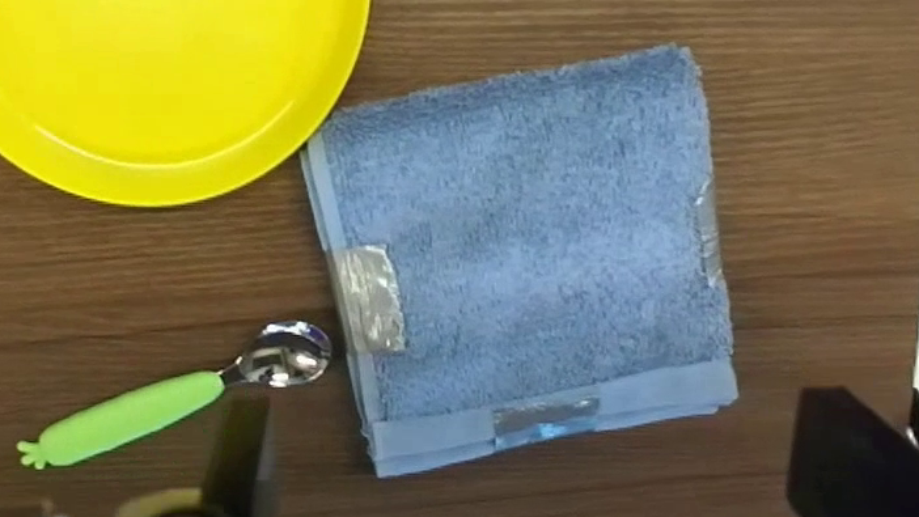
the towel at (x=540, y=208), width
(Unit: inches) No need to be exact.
7 in
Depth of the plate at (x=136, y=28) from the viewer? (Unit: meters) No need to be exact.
0.41 m
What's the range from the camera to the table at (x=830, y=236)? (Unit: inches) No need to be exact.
18 in
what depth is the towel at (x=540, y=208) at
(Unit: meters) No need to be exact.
0.43 m
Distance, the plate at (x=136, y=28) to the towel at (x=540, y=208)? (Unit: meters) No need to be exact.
0.19 m
